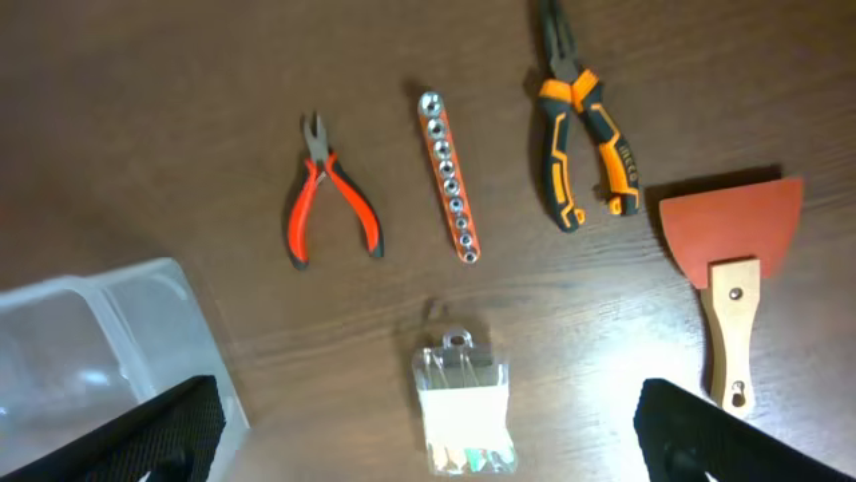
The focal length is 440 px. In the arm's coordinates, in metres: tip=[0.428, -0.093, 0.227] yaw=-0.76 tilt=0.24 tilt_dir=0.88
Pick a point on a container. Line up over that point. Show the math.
Container: pixel (104, 335)
Going straight down, the gripper lands at: (431, 228)
Offset right in the image ≈ -0.267 m
Offset up in the image ≈ -0.091 m
Image right, in the arm's axes = (cos(yaw), sin(yaw)) = (cos(-0.76), sin(-0.76)) = (0.725, -0.689)
Image up, in the arm's axes = (-sin(yaw), cos(yaw)) = (0.689, 0.725)
Move = offset right × image right + offset up × image up = -0.267 × (0.725, -0.689) + (-0.091) × (0.689, 0.725) = (-0.256, 0.118) m
Goal = tip + move = (0.428, -0.093) + (-0.256, 0.118) = (0.172, 0.025) m
Length of the move = √((-0.256)² + 0.118²) = 0.282 m
Lined up before moving (within 0.02 m)? 0.282 ≥ 0.02, so no
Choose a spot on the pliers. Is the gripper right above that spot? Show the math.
Pliers: pixel (323, 166)
Going straight down, the gripper lands at: (431, 228)
Offset right in the image ≈ -0.077 m
Offset up in the image ≈ 0.045 m
Image right, in the arm's axes = (cos(yaw), sin(yaw)) = (cos(-0.76), sin(-0.76)) = (0.725, -0.689)
Image up, in the arm's axes = (-sin(yaw), cos(yaw)) = (0.689, 0.725)
Move = offset right × image right + offset up × image up = -0.077 × (0.725, -0.689) + 0.045 × (0.689, 0.725) = (-0.025, 0.086) m
Goal = tip + move = (0.428, -0.093) + (-0.025, 0.086) = (0.403, -0.007) m
Length of the move = √((-0.025)² + 0.086²) = 0.090 m
Lined up (within 0.02 m)? 0.090 ≥ 0.02, so no
